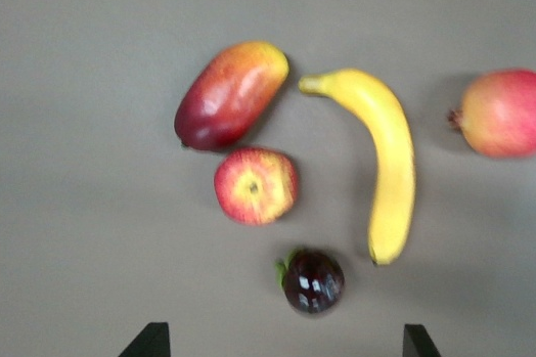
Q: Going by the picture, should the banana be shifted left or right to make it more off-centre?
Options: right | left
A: right
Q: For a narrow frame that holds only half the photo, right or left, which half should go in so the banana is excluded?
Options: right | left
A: left
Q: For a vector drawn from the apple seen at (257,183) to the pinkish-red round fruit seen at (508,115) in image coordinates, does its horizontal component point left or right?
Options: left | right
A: right
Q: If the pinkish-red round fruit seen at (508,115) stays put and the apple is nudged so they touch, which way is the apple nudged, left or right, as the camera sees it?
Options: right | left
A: right
